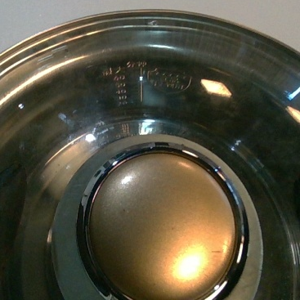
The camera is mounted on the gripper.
From the tips of the fingers, how far is it to the beige knob @ column 163, row 230? I need it in centimetres. No need to be exact. Digits only.
=> 2
